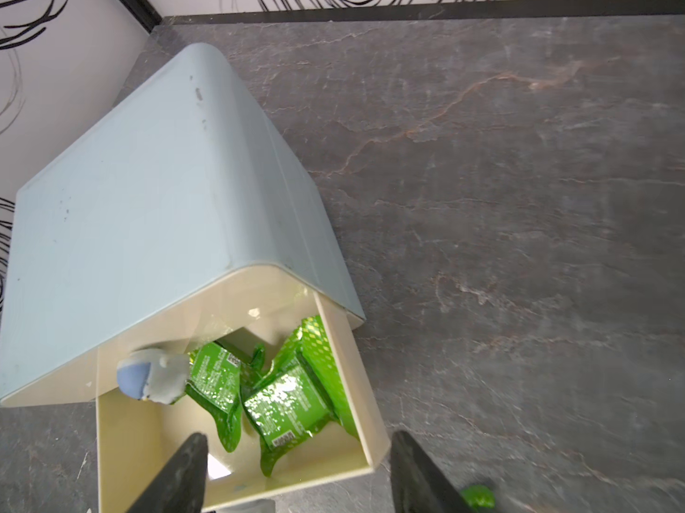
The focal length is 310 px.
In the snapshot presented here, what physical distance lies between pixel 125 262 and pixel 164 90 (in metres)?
0.088

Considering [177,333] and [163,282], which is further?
[177,333]

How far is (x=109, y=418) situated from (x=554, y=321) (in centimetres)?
29.6

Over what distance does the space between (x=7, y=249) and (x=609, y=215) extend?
31.24 inches

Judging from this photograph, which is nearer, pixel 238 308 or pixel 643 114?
pixel 238 308

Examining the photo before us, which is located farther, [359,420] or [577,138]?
[577,138]

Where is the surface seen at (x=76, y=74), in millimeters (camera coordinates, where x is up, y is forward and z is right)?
(294, 487, -461)

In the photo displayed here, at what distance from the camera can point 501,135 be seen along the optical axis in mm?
271

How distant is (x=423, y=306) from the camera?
249 mm

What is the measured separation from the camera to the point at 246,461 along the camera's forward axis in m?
0.188

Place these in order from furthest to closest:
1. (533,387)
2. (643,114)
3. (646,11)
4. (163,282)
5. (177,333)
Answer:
(646,11), (643,114), (533,387), (177,333), (163,282)

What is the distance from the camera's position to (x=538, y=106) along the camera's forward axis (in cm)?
26.9

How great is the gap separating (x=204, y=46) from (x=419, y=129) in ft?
0.636

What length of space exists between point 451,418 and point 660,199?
183 mm

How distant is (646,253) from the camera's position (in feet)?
0.725

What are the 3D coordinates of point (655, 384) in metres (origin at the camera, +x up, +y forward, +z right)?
(-0.067, 0.201, 0.172)

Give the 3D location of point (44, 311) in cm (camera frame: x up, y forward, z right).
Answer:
(-2.6, 13.7, -14.9)

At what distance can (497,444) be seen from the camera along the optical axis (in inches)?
8.32

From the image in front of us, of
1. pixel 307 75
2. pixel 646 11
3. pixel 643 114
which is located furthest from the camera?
pixel 307 75

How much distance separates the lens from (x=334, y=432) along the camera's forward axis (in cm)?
18.4

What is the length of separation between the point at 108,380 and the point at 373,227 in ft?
0.715

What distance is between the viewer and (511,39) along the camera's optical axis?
0.294 meters

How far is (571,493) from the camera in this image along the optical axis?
0.196 metres
